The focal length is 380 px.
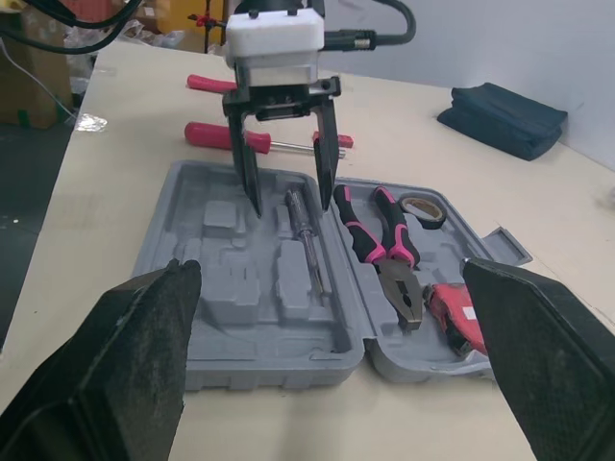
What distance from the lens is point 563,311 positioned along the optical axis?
2.56 inches

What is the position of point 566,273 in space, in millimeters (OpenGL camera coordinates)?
(224, -35, -326)

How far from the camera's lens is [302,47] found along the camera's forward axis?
192 millimetres

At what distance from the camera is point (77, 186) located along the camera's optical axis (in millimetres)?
283

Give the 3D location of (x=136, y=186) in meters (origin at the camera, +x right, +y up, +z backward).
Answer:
(-0.135, 0.037, -0.296)

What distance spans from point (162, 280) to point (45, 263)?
0.18m

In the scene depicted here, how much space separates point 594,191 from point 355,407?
1.782ft

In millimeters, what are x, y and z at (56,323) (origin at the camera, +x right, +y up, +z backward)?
(-125, -45, -187)

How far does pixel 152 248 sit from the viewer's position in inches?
8.62

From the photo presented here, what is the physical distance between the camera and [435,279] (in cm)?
25.8

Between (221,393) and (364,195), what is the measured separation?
223mm

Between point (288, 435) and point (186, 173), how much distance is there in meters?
0.21

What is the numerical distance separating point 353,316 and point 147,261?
11.7 cm

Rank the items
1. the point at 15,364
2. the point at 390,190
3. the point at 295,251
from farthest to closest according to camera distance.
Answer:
the point at 390,190 > the point at 295,251 > the point at 15,364

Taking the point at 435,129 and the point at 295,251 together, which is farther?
the point at 435,129

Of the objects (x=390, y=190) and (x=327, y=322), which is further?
(x=390, y=190)

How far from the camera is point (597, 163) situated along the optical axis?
66.7 centimetres

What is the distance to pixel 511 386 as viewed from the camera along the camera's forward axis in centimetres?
7.7

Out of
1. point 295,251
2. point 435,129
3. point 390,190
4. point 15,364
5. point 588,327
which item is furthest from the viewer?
point 435,129

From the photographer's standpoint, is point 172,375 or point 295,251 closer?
point 172,375

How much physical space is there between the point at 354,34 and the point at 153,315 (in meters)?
0.21

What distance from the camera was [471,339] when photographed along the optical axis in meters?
0.21

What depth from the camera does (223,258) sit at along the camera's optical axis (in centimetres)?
23.4
